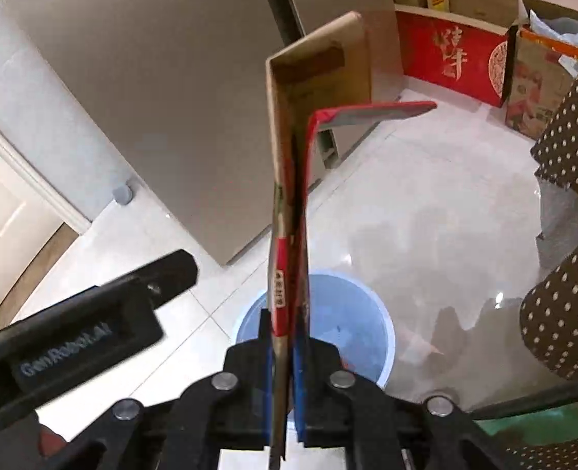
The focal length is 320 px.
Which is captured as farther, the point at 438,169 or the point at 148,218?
the point at 148,218

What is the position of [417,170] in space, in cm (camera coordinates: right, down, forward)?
(37.6, -18.8, 86.0)

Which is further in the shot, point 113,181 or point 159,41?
point 113,181

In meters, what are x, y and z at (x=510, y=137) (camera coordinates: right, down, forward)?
(0.734, -0.323, 0.827)

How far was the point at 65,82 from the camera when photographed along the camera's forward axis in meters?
0.353

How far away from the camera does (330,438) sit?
0.061 metres

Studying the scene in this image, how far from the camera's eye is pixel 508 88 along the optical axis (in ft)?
2.809

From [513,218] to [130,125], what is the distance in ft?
2.963

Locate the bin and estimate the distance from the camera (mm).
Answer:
[341, 322], 572 mm

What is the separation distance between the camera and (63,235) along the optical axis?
4.089 ft

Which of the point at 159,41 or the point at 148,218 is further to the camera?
the point at 148,218

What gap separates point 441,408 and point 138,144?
1.866 ft

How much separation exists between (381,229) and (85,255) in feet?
3.600

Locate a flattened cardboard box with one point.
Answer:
(290,214)

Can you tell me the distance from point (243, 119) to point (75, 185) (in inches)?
35.76

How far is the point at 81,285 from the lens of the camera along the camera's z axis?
1.004 metres

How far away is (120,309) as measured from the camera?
0.083 meters

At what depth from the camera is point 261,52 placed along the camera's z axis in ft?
1.869

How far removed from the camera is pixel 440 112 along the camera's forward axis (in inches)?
38.13
